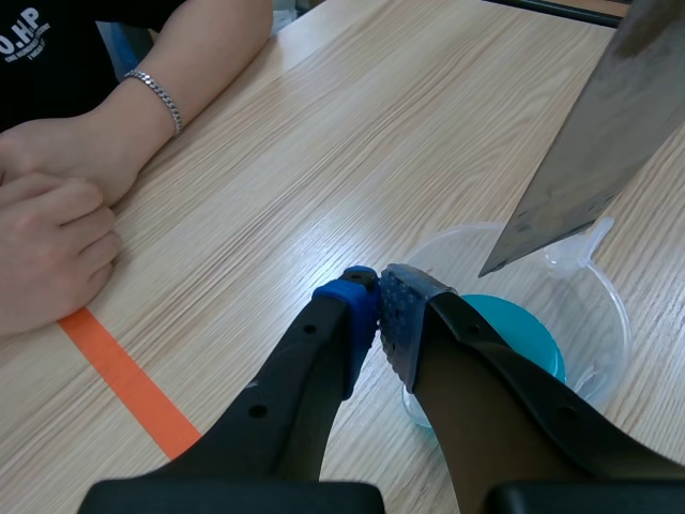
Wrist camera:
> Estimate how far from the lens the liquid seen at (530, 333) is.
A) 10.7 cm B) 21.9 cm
B
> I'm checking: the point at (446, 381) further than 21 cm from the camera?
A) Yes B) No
B
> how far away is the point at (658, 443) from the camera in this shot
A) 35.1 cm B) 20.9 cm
B
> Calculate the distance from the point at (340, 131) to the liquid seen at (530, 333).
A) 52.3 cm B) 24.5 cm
B
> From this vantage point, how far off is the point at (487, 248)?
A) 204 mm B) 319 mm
A
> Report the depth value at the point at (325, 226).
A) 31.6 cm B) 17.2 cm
A
